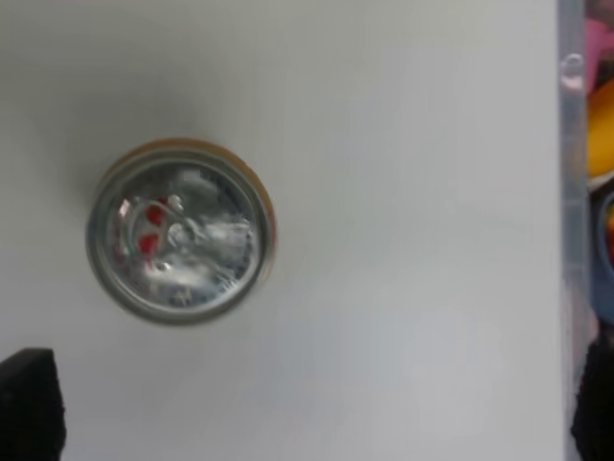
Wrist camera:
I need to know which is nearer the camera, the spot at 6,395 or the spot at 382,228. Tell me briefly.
The spot at 6,395.

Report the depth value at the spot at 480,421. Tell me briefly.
The spot at 480,421 sits about 31.8 centimetres away.

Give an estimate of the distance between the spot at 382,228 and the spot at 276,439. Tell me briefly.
I'd say 11.4 centimetres.

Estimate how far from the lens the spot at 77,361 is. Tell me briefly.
I'd say 29.0 centimetres.

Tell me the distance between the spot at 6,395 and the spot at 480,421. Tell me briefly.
Close to 26.9 centimetres.

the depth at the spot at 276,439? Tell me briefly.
It's roughly 30.5 centimetres from the lens.

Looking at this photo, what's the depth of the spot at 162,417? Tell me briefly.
That's 29.7 centimetres.

